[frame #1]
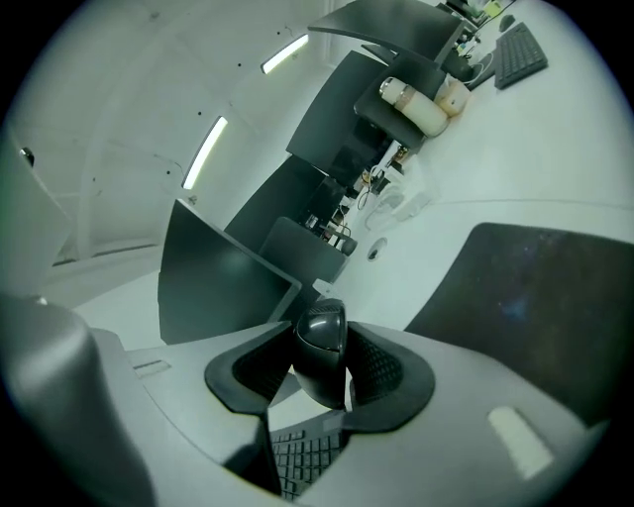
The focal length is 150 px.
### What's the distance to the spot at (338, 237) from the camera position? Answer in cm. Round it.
Its depth is about 64 cm.

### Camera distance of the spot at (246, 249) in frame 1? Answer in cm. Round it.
Roughly 25 cm from the viewpoint.

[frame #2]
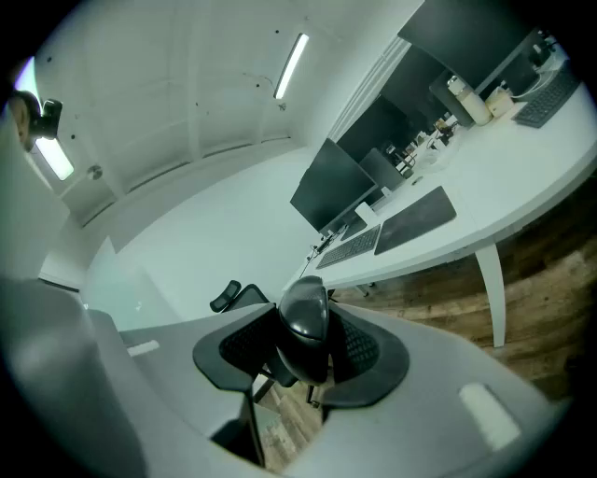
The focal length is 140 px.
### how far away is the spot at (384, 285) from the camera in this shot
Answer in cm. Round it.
Its depth is about 128 cm.

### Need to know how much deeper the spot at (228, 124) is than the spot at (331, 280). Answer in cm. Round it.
Just about 172 cm.

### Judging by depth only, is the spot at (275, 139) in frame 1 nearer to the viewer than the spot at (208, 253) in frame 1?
no

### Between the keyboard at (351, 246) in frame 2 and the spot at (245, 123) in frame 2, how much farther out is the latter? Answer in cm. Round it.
192 cm farther.

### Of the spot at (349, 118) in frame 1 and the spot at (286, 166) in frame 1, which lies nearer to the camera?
The spot at (349, 118) in frame 1, it seems.

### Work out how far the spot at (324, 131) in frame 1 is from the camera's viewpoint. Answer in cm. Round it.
Somewhere near 56 cm.

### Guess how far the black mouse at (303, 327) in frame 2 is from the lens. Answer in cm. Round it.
That's 8 cm.

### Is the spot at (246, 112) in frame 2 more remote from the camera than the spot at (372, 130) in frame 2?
yes

